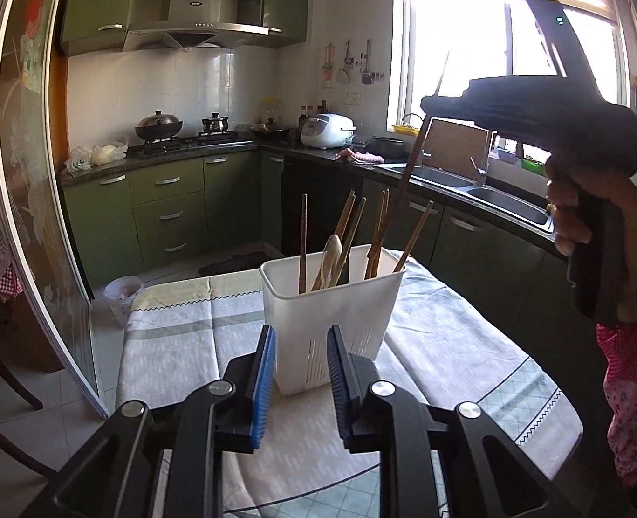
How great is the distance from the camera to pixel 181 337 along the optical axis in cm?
38.0

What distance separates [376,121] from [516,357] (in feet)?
5.475

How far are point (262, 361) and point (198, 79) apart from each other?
2322mm

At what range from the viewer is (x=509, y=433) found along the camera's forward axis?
260 mm

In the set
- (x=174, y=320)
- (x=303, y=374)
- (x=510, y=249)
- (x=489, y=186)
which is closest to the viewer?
(x=303, y=374)

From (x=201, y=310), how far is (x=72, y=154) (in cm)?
166.3

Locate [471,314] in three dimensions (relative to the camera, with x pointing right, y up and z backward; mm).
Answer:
(288, -101, -477)

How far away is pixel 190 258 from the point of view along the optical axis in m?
1.786

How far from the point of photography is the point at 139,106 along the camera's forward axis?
5.003ft

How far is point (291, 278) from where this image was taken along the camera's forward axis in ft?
0.970

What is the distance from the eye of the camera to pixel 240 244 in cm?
200.8

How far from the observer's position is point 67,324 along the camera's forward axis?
770 mm

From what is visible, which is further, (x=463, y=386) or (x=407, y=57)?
(x=407, y=57)

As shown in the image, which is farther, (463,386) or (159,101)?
(159,101)

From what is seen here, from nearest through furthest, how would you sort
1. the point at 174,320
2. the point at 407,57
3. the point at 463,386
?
the point at 463,386 → the point at 174,320 → the point at 407,57

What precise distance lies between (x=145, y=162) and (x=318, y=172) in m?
0.970

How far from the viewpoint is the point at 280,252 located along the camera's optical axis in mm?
1965

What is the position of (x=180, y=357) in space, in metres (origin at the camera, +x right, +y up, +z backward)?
(-0.190, -0.136, -0.348)

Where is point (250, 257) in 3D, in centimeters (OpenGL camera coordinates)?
(-47.7, 1.4, -198.1)

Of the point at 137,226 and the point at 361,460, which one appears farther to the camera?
the point at 137,226

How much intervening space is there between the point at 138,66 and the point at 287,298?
217.7 cm

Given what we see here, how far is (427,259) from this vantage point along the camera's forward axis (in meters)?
1.073

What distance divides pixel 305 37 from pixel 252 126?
33.40 inches
